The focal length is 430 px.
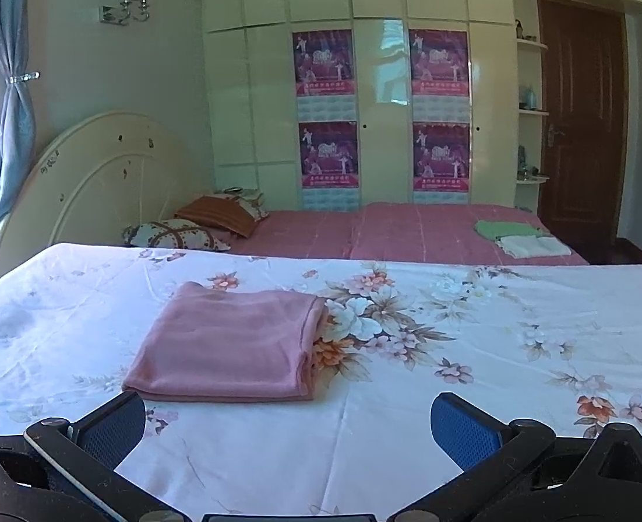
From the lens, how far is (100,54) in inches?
61.23

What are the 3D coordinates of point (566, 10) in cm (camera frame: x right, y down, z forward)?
(190.1, -193.8, 254.1)

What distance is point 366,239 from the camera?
1.784 meters

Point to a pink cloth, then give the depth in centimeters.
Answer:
(232,346), 56.6 centimeters

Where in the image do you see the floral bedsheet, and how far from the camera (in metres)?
[552,331], 0.606 metres

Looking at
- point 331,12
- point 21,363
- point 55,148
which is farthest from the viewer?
point 331,12

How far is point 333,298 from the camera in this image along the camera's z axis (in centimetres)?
75.2

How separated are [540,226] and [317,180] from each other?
57.51 inches

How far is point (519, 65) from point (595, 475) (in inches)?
129.41

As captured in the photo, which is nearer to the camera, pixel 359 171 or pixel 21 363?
pixel 21 363

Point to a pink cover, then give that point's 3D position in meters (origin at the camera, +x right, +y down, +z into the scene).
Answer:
[406,232], at (0.372, -0.125, 1.867)

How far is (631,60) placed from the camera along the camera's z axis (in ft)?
8.474

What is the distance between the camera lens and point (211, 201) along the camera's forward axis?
85.42 inches

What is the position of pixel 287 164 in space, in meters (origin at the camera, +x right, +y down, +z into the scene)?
(-0.215, -0.640, 2.832)

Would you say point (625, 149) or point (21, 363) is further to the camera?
point (625, 149)

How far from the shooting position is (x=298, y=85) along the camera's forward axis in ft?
8.672

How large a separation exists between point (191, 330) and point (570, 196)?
3342 mm

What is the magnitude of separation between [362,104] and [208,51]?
1.068 meters

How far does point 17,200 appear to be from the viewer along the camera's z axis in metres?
1.104

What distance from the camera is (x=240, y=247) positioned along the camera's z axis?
1.933 metres
